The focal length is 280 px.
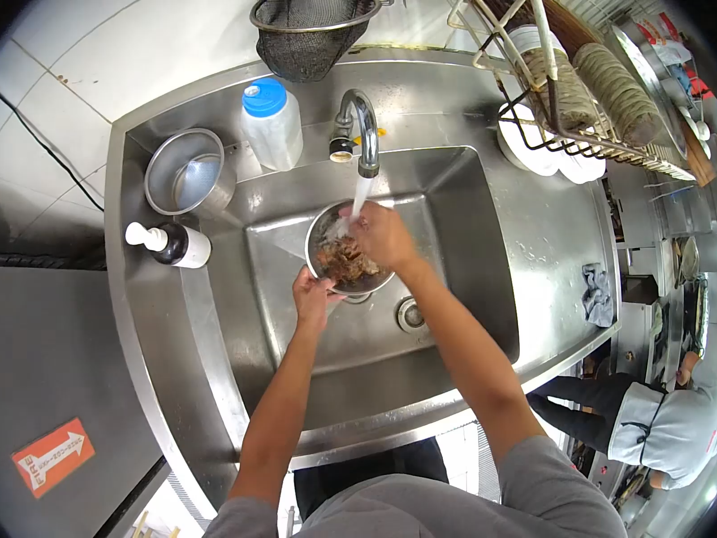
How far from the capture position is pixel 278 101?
30.9cm

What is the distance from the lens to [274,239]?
82.1 centimetres

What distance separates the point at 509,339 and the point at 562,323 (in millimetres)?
172

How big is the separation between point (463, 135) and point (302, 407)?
641 mm

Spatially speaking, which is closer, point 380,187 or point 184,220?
point 184,220

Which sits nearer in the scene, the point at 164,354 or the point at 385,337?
the point at 164,354

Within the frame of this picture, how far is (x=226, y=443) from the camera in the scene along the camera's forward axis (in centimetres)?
41.9

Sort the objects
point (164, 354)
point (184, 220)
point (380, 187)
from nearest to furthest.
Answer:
1. point (164, 354)
2. point (184, 220)
3. point (380, 187)

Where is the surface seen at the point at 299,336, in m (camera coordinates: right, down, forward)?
(-0.104, 0.117, 0.465)

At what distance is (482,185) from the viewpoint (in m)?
0.572

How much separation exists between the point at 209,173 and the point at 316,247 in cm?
26.4

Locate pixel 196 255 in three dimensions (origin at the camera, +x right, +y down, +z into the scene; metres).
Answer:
(-0.268, -0.027, 0.401)

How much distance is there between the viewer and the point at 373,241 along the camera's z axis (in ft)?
1.302

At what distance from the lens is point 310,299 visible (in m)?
0.488

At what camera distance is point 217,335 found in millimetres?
453

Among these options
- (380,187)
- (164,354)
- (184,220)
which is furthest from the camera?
(380,187)

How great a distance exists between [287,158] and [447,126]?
354mm

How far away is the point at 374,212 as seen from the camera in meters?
0.406

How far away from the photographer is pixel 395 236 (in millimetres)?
390

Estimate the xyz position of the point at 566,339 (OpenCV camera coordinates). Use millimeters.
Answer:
(552, 174, 560)

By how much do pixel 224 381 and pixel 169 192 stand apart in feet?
1.267

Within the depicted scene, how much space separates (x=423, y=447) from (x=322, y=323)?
1.273 ft
